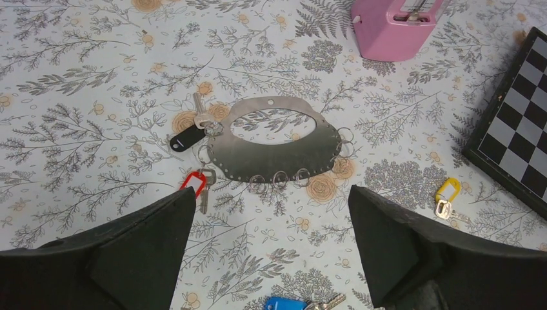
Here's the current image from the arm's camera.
| L/R offset from the gripper to the black tag at (192, 135) | Left by 9.8 centimetres. |
| depth reading for the black tag at (192, 135) | 33.6 centimetres. |
| fingertips to the red tag at (196, 179) along approach axis | 10.6 centimetres. |
| the chessboard at (506, 148) depth along approach from the jaw tips | 18.2 centimetres. |
